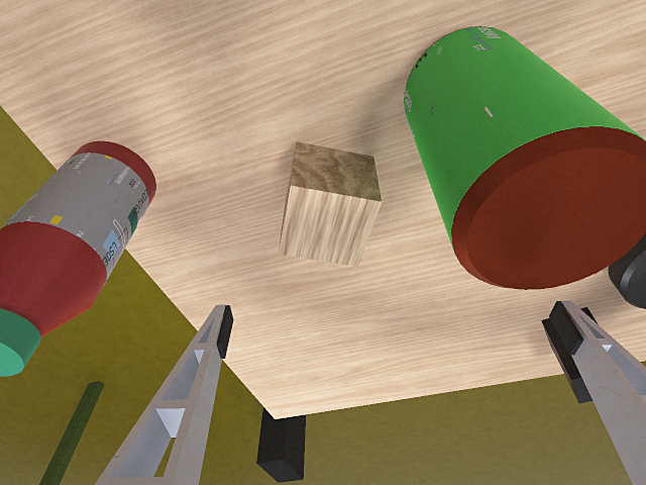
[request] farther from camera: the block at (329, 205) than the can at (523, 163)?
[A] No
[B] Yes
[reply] B
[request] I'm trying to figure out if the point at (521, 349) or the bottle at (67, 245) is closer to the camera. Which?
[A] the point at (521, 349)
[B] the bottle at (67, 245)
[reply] B
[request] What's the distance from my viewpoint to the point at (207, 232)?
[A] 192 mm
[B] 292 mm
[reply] B
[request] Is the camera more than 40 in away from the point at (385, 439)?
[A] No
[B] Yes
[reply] B
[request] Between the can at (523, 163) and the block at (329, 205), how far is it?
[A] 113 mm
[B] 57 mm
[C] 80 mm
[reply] A
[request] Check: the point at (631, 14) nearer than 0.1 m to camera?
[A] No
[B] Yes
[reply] A
